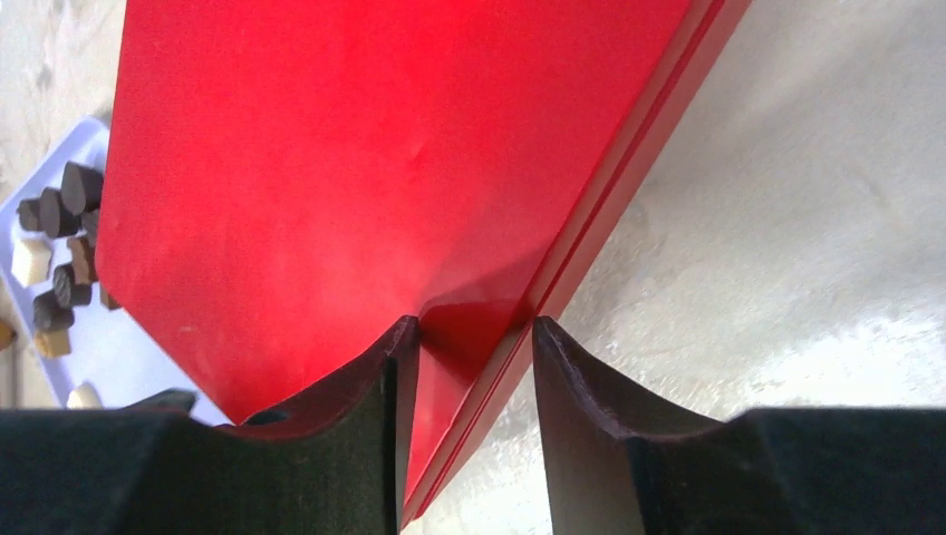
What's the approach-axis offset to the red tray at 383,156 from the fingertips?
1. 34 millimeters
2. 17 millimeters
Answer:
1.
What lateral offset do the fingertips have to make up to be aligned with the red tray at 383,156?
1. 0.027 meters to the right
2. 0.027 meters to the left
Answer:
2.
